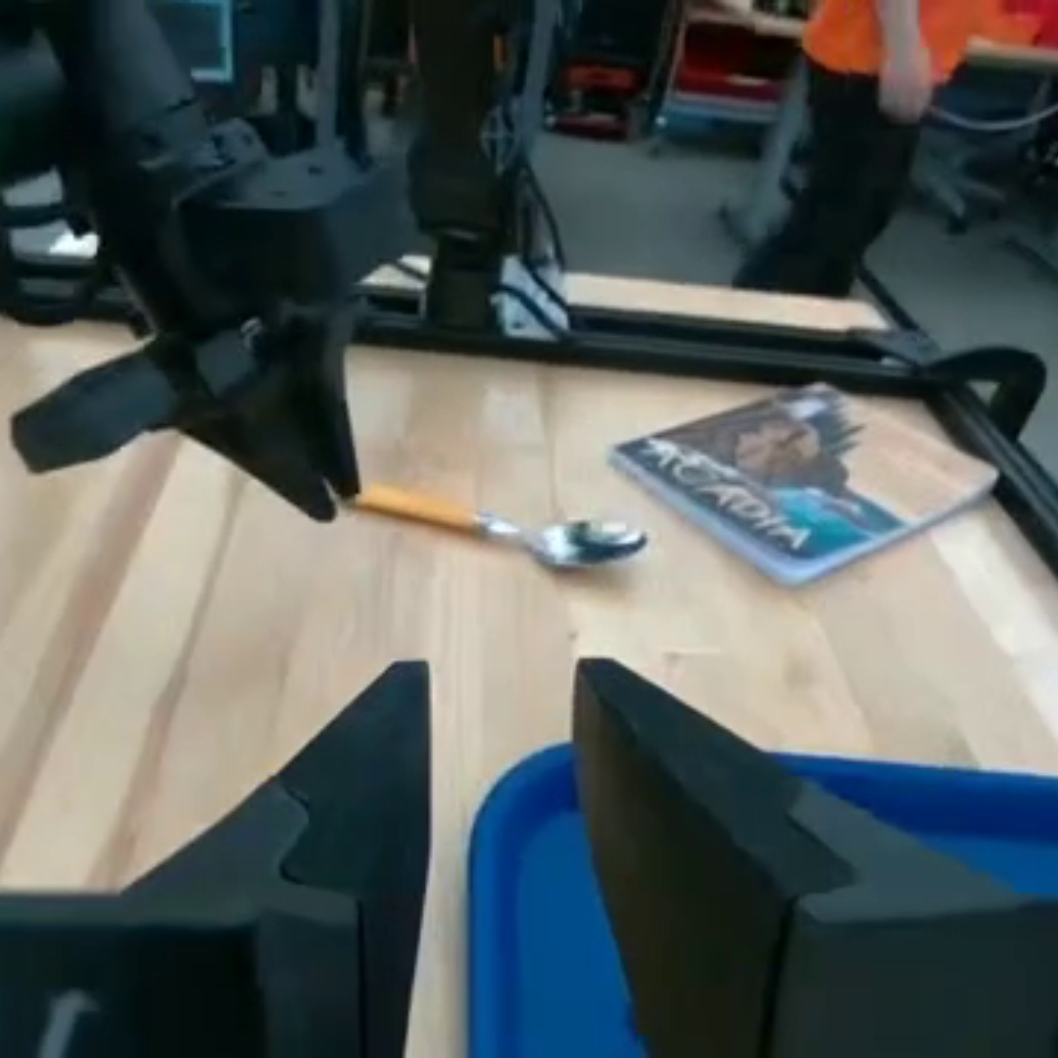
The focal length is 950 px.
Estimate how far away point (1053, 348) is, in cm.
285.2
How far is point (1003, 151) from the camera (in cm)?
346.5
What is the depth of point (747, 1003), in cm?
6.3
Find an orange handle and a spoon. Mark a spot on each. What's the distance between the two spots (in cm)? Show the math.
Orange handle: pixel (392, 501), depth: about 55.5 cm
Spoon: pixel (574, 545), depth: about 53.1 cm
Gap across the image: about 10.5 cm
Depth gap = 55.5 - 53.1 = 2.4 cm
Distance = sqrt(gap across the image^2 + depth gap^2) = sqrt(10.5^2 + 2.4^2) = 10.8 cm
